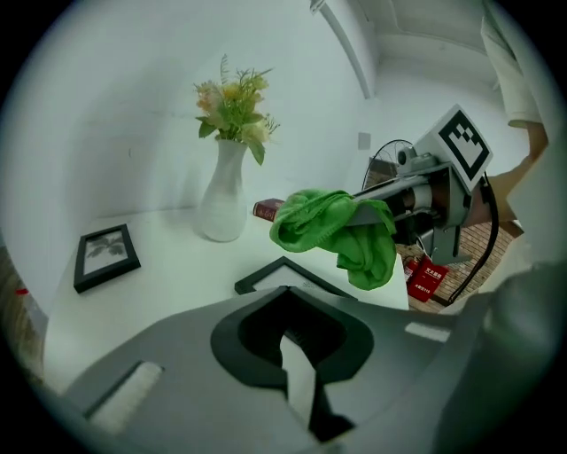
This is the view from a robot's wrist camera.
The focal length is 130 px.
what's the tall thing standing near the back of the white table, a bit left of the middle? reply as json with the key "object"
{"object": "vase of flowers"}
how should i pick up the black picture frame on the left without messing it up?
grip it gently by the edges of the frame and keep off the picture in the middle.
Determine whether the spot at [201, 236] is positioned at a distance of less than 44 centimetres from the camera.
Yes
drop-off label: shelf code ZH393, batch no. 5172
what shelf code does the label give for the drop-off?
the shelf code is ZH393.
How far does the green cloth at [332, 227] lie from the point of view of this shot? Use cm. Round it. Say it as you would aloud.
Thirteen centimetres
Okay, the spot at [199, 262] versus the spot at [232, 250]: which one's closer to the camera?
The spot at [199, 262]
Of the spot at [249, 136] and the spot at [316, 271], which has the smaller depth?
The spot at [249, 136]
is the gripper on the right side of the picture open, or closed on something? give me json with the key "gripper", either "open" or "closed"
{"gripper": "closed"}
